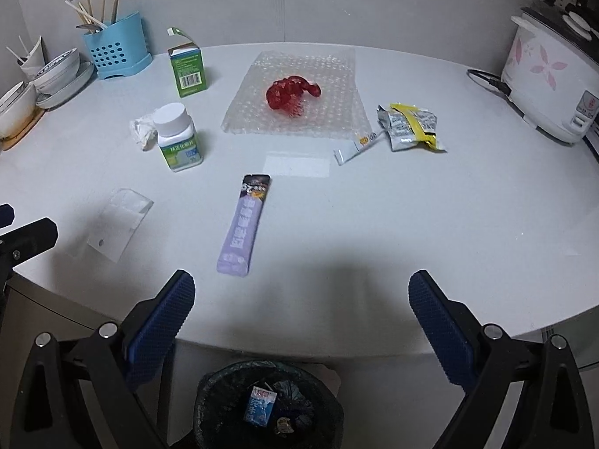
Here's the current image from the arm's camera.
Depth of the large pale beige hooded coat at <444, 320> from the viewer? Not in the image
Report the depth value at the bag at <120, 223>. 24 centimeters
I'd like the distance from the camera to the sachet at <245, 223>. 24 centimeters
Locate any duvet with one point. Duvet not visible
